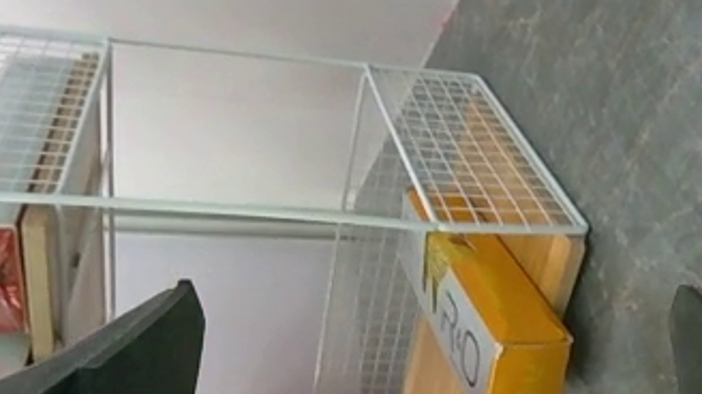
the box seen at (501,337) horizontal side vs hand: right
